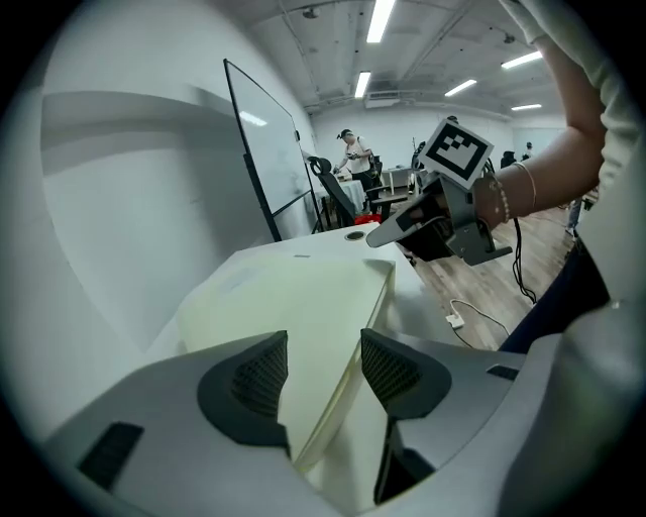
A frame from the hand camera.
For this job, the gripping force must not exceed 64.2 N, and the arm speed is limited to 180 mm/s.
From this vantage point, how far off is the whiteboard seen at [267, 167] (m)?
about 0.73 m
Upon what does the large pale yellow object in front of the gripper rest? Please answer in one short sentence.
The large pale yellow object rests on a white table.
Which lies at the greater depth: the surface at [389, 227] or the surface at [261, 141]?
the surface at [261, 141]
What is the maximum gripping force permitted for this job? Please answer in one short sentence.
The maximum permitted gripping force is 64.2 N.
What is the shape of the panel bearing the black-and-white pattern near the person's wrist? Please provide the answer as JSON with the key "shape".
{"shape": "square"}
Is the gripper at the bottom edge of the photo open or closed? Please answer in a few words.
It is open.
Is the surface at [384, 356] nearer the camera than the surface at [414, 133] is? Reply YES or NO.
YES
